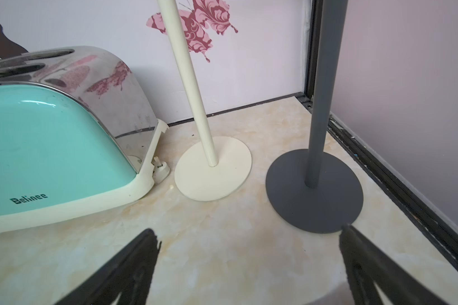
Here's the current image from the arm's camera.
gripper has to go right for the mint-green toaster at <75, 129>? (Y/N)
N
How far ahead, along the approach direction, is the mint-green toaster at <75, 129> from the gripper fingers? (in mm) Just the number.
128
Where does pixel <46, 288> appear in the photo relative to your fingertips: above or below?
below
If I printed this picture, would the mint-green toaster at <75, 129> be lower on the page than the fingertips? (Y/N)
N
